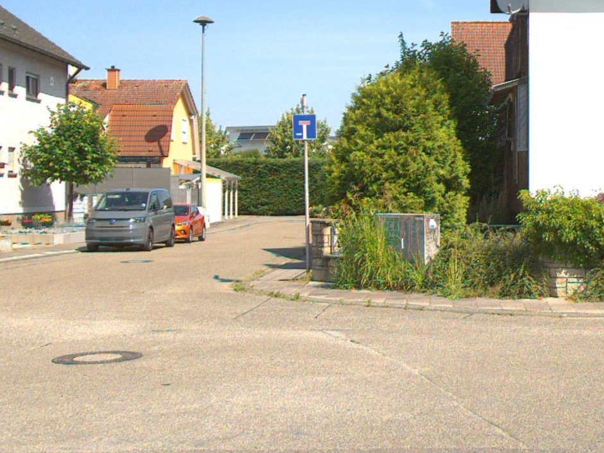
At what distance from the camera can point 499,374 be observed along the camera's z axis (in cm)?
838

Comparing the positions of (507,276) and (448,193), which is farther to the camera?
(448,193)

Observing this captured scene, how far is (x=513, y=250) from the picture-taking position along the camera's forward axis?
48.2 ft

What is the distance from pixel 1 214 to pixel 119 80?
95.5ft

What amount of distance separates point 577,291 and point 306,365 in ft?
19.7

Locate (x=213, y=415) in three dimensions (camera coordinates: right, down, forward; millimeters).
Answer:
(-569, 1183, 7008)

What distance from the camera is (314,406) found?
292 inches

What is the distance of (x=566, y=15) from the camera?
67.5 feet

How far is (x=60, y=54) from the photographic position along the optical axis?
141ft

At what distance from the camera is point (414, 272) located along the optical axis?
50.9 ft

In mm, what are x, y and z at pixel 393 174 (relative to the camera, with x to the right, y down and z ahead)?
(1850, -991, 21042)

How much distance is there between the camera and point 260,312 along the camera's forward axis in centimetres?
1340

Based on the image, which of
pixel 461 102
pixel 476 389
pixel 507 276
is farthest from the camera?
pixel 461 102

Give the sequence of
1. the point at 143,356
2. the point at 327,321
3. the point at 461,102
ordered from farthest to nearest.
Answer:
the point at 461,102, the point at 327,321, the point at 143,356

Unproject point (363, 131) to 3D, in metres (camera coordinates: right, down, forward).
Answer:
(1.28, -1.89, 21.53)

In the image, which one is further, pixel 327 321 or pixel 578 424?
pixel 327 321

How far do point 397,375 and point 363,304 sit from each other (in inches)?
222

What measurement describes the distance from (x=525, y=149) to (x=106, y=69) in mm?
48210

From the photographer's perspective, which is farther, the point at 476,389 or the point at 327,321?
the point at 327,321

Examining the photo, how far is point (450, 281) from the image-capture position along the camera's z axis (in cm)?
1483

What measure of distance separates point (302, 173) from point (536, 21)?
59.1 metres

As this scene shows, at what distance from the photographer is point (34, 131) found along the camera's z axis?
41550 mm

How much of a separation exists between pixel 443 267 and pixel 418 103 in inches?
265
